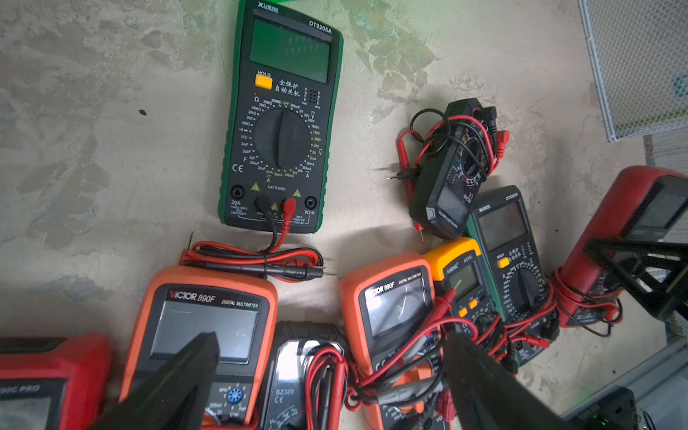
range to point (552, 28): 341 millimetres
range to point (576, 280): 265 millimetres
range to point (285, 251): 186 millimetres
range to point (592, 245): 257 millimetres
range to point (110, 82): 168 millimetres
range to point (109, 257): 164 millimetres
